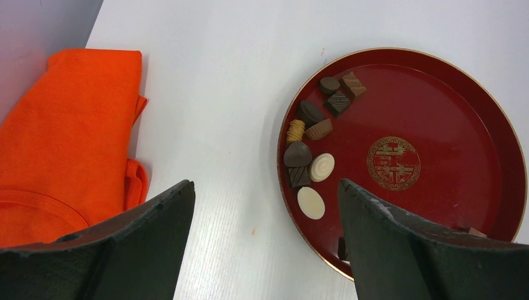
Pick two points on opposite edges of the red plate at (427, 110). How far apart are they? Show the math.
Real span ≈ 30.1 cm
Edge pixels: (280, 182), (511, 128)
Apparent span = sqrt((511 - 280)^2 + (182 - 128)^2) = 237 px
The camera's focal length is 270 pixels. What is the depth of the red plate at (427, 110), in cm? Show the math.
Depth = focal length * real span / apparent span = 270 * 30.1 / 237 = 34.3 cm
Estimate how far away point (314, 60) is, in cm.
37.7
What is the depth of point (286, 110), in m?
0.360
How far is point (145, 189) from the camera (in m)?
0.327
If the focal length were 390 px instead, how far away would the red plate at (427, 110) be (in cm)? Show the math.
Depth = focal length * real span / apparent span = 390 * 30.1 / 237 = 49.5 cm
